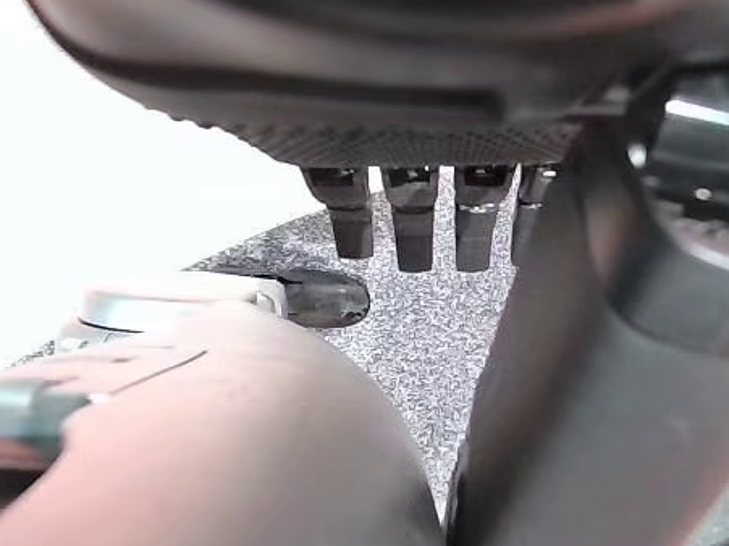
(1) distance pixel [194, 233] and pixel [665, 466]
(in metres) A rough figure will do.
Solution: Close to 0.55 m.
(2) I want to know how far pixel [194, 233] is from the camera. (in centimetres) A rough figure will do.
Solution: 56 cm.
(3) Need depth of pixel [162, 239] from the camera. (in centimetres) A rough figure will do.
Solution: 56 cm from the camera.
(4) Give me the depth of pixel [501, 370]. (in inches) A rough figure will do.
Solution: Looks like 3 in.
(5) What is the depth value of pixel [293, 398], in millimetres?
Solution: Somewhere near 133 mm.
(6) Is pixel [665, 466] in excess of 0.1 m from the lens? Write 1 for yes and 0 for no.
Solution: 0
